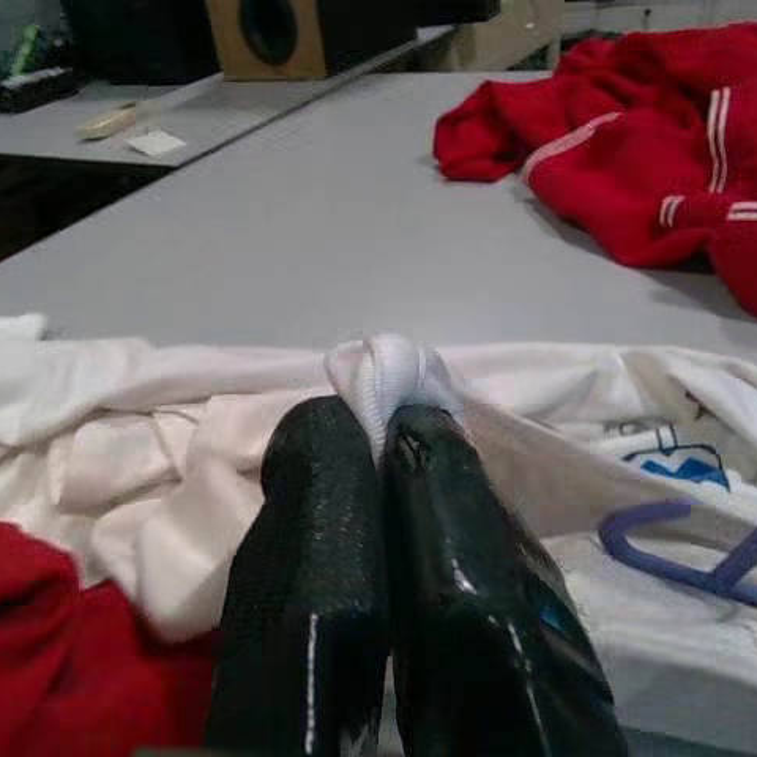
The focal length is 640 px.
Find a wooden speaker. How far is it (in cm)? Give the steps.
Position in the image: (268, 38)
Edges: (215, 40), (410, 40)
Size in the image = 410 − 215 = 195 px
Actual size ≈ 31.0 cm
Depth = focal length × actual size / size in the image = 640 × 31.0 / 195 = 101.7 cm
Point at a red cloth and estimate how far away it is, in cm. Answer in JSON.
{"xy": [667, 142], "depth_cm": 41.5}
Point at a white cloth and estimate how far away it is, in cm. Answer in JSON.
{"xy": [117, 448], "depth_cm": 25.1}
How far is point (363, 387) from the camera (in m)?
0.085
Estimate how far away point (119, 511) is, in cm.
23.9
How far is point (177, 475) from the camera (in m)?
0.247
